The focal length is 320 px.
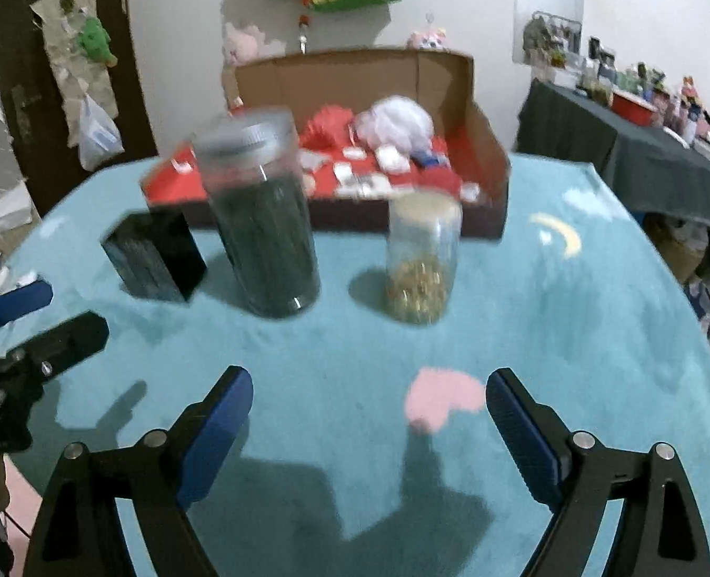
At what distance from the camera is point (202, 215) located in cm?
28.3

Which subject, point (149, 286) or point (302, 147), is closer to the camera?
point (149, 286)

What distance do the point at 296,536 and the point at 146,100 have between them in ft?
6.135

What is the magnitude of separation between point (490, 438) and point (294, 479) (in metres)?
0.102

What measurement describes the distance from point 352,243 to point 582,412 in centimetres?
21.3

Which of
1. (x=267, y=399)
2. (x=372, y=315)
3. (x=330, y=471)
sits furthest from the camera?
(x=372, y=315)

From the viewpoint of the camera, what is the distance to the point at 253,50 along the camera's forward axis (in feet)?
3.220

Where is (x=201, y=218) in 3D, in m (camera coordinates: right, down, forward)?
(-0.150, -0.068, 0.287)

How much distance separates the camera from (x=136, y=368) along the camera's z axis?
18.7 cm

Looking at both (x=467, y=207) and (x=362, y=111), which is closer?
(x=467, y=207)

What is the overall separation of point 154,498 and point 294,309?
167mm

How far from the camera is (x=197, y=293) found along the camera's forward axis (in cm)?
23.7

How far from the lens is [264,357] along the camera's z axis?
19.4 centimetres

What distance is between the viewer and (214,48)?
1028 millimetres

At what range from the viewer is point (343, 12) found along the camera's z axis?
2.913 feet

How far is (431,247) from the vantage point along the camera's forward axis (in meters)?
0.163

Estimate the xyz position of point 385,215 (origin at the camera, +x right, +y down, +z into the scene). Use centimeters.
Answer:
(2.4, -5.8, 25.3)

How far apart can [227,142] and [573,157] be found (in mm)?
921

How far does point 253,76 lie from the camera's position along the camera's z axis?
40.0 centimetres

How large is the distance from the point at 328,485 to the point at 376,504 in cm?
2.5

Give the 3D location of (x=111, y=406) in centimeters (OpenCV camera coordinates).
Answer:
(-16.7, 8.1, 16.5)

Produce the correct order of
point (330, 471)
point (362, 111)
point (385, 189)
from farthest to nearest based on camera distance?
point (362, 111)
point (385, 189)
point (330, 471)

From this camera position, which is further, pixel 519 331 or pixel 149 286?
pixel 149 286
